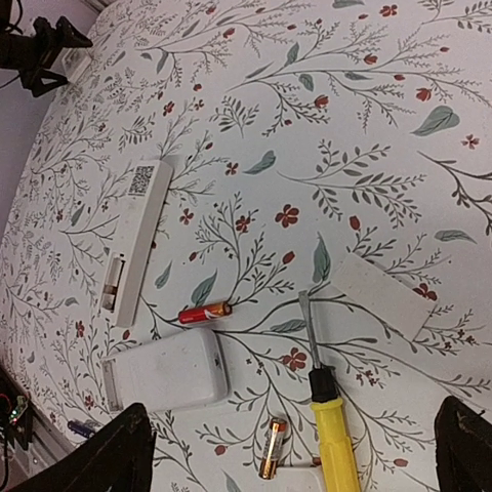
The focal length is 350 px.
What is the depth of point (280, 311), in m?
0.225
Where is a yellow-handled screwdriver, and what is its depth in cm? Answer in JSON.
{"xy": [335, 448], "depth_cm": 17.3}
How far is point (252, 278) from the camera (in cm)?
24.0
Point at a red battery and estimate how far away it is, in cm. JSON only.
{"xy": [212, 312], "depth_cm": 23.5}
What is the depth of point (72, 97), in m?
0.472
